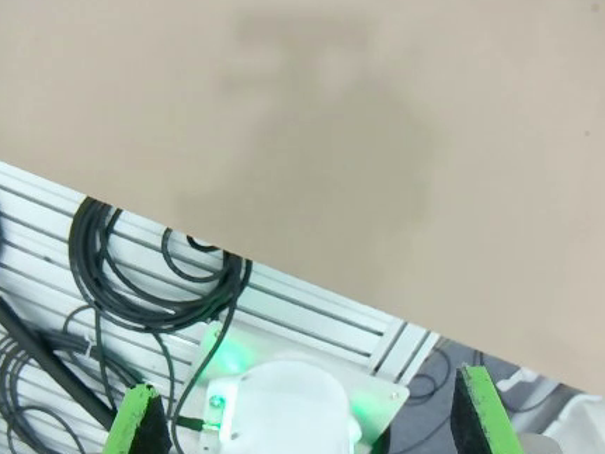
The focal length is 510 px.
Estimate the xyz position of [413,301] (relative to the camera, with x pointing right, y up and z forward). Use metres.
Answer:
(0.080, -0.053, 0.357)

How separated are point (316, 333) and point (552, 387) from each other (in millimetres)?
1291

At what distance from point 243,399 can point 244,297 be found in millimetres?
106

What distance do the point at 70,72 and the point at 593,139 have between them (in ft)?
1.159

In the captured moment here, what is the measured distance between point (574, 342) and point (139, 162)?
1.189ft

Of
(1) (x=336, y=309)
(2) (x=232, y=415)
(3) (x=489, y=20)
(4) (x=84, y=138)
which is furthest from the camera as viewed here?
(1) (x=336, y=309)

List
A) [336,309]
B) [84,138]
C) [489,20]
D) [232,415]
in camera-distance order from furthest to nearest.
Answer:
1. [336,309]
2. [232,415]
3. [84,138]
4. [489,20]

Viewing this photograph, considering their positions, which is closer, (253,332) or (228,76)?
(228,76)

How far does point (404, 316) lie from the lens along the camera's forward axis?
1.188 ft

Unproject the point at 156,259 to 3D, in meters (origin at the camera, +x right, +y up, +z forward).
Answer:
(-0.146, -0.031, 0.494)

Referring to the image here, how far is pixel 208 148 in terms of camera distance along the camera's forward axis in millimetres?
317

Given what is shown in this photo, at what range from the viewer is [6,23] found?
28.0cm

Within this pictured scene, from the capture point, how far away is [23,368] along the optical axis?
541mm

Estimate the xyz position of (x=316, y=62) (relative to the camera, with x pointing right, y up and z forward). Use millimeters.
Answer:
(8, 100, 299)

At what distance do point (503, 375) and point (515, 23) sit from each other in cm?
143.4

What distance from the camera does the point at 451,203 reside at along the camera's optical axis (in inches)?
13.06

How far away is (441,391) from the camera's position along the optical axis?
1503mm

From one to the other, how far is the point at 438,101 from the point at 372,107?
4.2cm

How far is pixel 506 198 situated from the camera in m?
0.331

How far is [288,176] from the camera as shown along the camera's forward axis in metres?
0.324

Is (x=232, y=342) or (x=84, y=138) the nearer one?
(x=84, y=138)

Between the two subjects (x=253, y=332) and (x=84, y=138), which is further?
(x=253, y=332)

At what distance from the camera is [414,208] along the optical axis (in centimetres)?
33.3
